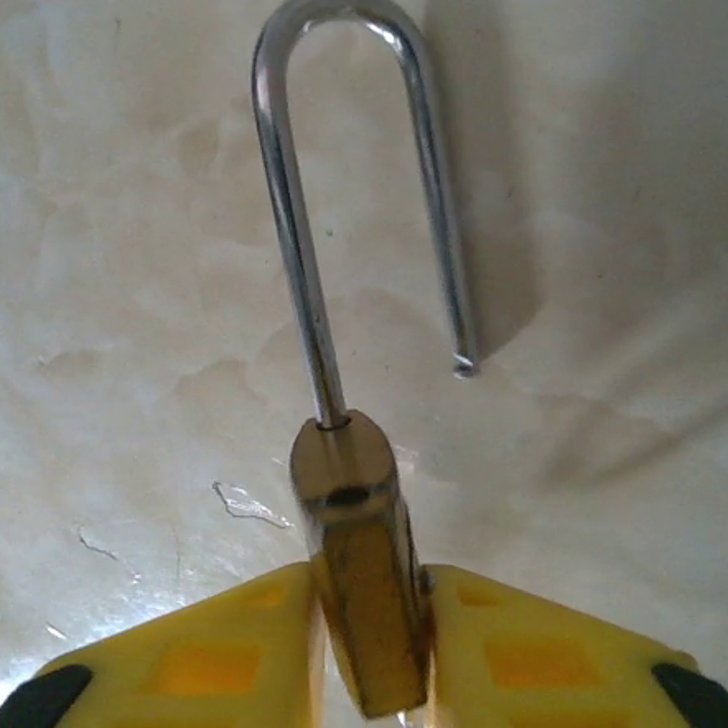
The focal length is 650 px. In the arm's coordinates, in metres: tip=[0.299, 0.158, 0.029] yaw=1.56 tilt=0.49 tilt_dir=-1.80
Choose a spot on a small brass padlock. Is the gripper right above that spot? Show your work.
Small brass padlock: pixel (343, 465)
Where the gripper would land: (372, 597)
Offset right in the image ≈ 0.000 m
Offset up in the image ≈ 0.025 m
Image right, in the arm's axes = (cos(yaw), sin(yaw)) = (cos(1.56), sin(1.56)) = (0.011, 1.000)
Image up, in the arm's axes = (-sin(yaw), cos(yaw)) = (-1.000, 0.011)
Move = offset right * image right + offset up * image up = 0.000 * (0.011, 1.000) + 0.025 * (-1.000, 0.011) = (-0.025, 0.000) m
Goal = tip + move = (0.299, 0.158) + (-0.025, 0.000) = (0.274, 0.158) m
Distance to move = sqrt((-0.025)^2 + 0.000^2) = 0.025 m
Lined up (within 0.02 m)? 0.025 >= 0.02, so no
